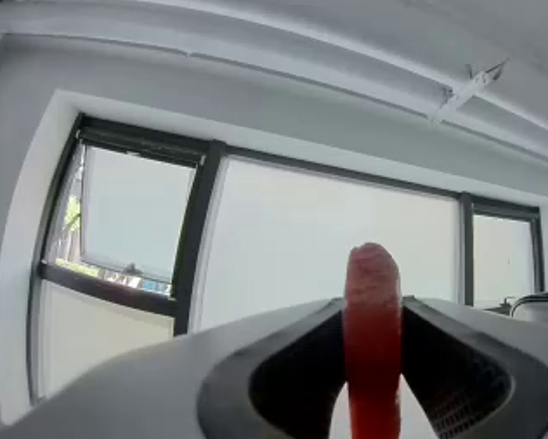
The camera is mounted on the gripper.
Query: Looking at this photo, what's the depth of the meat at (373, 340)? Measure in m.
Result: ~0.085 metres
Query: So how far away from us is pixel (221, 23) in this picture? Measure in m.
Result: ~0.887 metres
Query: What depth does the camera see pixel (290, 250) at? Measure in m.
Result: ~1.447 metres
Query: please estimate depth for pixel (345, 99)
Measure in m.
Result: ~1.159 metres
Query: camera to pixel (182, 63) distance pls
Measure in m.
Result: ~1.169 metres
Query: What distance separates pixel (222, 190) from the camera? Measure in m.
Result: ~1.471 metres
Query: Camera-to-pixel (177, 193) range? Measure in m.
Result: ~1.505 metres
